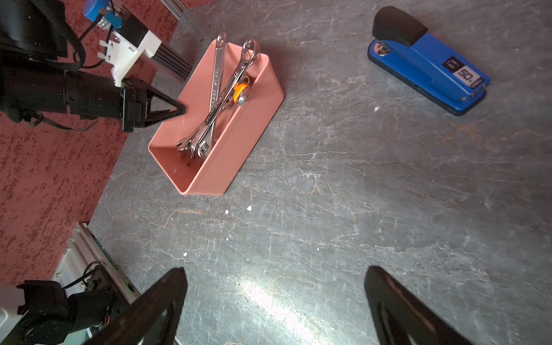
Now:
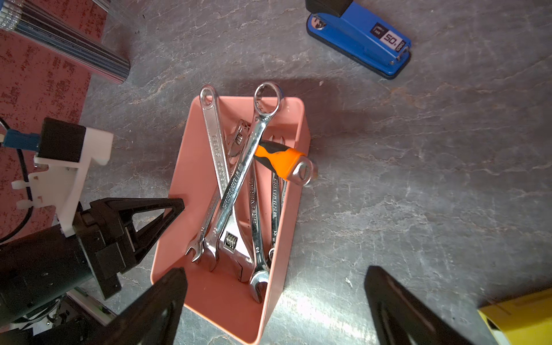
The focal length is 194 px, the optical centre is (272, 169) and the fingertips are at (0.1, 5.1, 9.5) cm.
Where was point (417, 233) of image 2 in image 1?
[473, 290]
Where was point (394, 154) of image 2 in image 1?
[454, 196]
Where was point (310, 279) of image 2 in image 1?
[339, 310]
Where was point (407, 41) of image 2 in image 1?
[486, 79]
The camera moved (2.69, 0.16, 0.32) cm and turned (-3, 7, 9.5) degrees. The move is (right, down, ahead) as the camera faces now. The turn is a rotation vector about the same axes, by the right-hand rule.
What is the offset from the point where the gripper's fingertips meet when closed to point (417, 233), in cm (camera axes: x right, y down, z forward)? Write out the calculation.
In image 1: (473, 290)
Lens distortion: small
Corrected for the turn = (473, 290) rotated by (3, -7, -9.5) degrees = (439, 236)
Shift in x = 439 - 417 = 22 px
Pixels from centre = 439 - 272 = 167 px
Depth = (focal length * move right - pixels from centre * move ahead) / shift = (194 * 2.69 - 167 * 0.32) / 22 = (521.86 - 53.44) / 22 = 468.42 / 22 = 21.3 cm
Right of the camera: about 16.0 cm
Down from the camera: about 6.6 cm
From the fingertips = (right, down, depth) - fingertips = (16.0, 6.6, 21.3) - (0.1, 5.1, 9.5) = (15.9, 1.5, 11.8) cm
Would the fingertips close on that exact spot? no
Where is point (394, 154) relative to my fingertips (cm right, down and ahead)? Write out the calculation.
In image 1: (454, 196)
Lens distortion: small
Corrected for the turn = (454, 196) rotated by (3, -7, -9.5) degrees = (415, 158)
Shift in x = 415 - 394 = 21 px
Pixels from centre = 415 - 272 = 143 px
Depth = (focal length * move right - pixels from centre * move ahead) / shift = (194 * 2.69 - 143 * 0.32) / 21 = (521.86 - 45.76) / 21 = 476.1 / 21 = 22.7 cm
Right of the camera: about 14.4 cm
Down from the camera: about -1.6 cm
From the fingertips = (right, down, depth) - fingertips = (14.4, -1.6, 22.7) - (0.1, 5.1, 9.5) = (14.3, -6.7, 13.2) cm
Would the fingertips close on that exact spot? no
